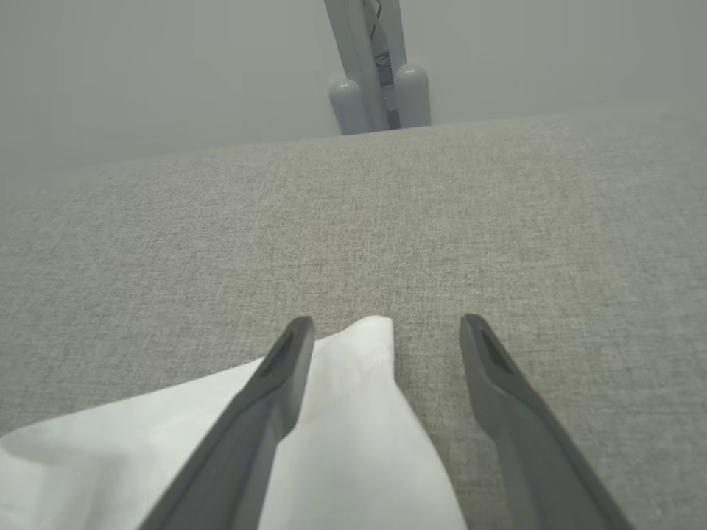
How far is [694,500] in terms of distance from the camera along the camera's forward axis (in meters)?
0.092

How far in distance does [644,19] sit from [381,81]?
0.275 meters

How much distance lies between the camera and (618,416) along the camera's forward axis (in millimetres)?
108

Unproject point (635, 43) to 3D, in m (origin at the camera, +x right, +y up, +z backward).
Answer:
(0.292, 0.230, -0.347)

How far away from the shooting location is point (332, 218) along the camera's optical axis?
6.87 inches

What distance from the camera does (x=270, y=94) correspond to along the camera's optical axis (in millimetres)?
451

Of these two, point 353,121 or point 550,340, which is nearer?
point 550,340

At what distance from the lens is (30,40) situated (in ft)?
1.355

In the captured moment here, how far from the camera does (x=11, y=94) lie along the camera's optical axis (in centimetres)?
47.6

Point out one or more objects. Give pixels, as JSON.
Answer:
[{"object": "white sleeve", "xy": [346, 427]}]

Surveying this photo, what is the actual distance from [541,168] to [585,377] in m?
0.098

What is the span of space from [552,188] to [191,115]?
467 millimetres

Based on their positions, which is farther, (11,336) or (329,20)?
(329,20)

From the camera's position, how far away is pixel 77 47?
1.367 ft

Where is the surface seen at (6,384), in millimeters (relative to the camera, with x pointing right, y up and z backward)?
(-147, -51, -160)

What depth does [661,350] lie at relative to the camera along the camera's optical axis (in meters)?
0.116

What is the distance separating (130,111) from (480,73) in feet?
1.444
